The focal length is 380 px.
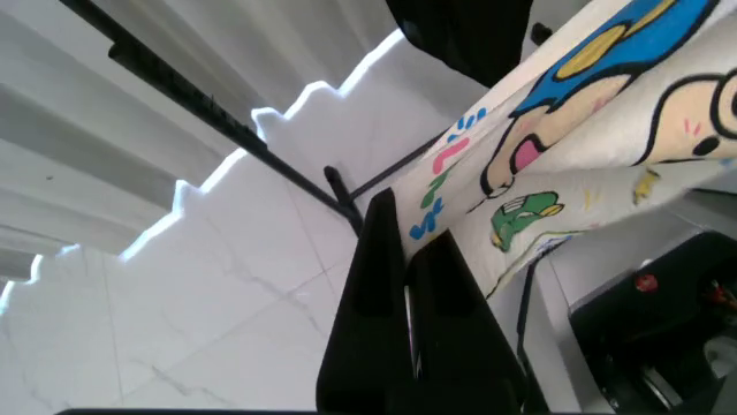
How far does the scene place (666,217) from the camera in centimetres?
60.8

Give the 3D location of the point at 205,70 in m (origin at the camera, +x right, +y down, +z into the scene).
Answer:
(-0.445, -0.388, 1.023)

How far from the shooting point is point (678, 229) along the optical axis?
0.597 m

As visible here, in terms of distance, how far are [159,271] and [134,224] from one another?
204 millimetres

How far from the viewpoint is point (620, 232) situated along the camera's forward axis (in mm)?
630

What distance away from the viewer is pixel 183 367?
1089 mm

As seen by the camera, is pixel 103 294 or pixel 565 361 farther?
pixel 103 294

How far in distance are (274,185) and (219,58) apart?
400 millimetres

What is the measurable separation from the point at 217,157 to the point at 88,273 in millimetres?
647

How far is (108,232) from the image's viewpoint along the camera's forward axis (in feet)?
4.190

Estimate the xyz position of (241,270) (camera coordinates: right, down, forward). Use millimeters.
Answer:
(-385, 182, 1145)

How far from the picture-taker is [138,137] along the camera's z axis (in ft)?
3.472

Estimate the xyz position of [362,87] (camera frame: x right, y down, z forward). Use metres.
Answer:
(-0.014, -0.398, 1.196)

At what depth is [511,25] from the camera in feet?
1.917

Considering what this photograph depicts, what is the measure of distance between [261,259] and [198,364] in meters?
0.348

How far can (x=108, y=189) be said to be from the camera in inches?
44.98

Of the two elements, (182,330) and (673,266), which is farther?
(182,330)

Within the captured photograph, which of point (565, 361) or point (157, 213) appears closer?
point (565, 361)

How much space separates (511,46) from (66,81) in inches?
38.06

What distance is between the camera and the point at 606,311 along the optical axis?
597 mm

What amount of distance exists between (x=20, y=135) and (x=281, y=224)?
2.214 ft
